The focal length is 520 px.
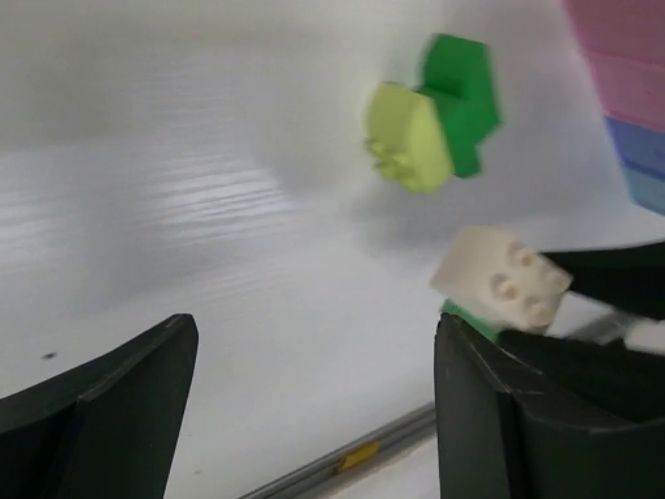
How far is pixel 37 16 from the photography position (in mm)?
157

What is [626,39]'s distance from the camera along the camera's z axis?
29.6cm

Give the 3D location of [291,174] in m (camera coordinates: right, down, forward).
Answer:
(-0.019, -0.035, 0.242)

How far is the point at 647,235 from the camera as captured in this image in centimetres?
55.6

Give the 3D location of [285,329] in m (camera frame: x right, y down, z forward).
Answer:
(-0.027, 0.045, 0.287)

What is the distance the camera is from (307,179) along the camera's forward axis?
24.9 cm

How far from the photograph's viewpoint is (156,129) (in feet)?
0.637

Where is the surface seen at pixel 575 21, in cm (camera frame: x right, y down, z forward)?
(14.4, -13.5, 31.1)

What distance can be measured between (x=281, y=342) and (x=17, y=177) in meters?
0.162

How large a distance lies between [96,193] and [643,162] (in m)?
0.406

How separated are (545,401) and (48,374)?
20.5 cm

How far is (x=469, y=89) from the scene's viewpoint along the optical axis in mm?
241

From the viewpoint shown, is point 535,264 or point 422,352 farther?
point 422,352

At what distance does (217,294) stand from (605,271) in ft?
0.557

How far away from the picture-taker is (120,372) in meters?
0.101

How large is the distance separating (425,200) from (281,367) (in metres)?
0.131

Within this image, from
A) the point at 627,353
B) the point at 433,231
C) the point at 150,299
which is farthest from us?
the point at 433,231

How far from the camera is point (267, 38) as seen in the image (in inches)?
8.05

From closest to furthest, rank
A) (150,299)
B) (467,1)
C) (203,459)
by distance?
(150,299) → (467,1) → (203,459)

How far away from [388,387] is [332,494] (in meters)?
0.100

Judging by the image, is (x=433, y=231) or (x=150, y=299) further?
(x=433, y=231)

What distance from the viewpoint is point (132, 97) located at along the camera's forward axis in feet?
0.603

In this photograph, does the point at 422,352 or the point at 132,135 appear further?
the point at 422,352
